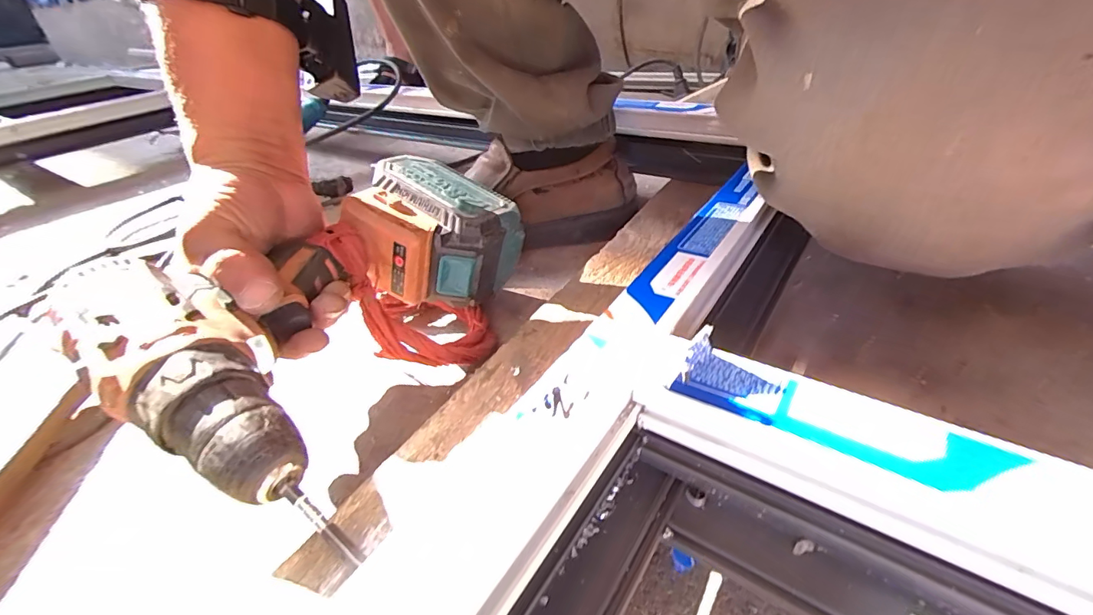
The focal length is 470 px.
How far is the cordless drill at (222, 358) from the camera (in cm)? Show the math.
Edges: (46, 319), (519, 216)
True size ≈ 29.1 cm
Apparent size = sqrt((519 - 46)^2 + (319 - 216)^2) = 484 px
Distance from the camera = focal length * true size / apparent size = 470 * 29.1 / 484 = 28.3 cm
